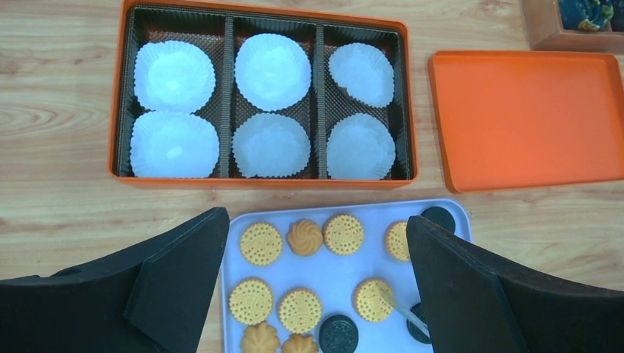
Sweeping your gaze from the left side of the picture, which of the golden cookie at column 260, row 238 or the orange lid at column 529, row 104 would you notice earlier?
The golden cookie.

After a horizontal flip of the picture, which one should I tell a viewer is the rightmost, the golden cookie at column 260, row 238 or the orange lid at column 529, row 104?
The golden cookie.

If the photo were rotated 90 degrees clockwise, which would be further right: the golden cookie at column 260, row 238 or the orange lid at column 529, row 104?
The orange lid.

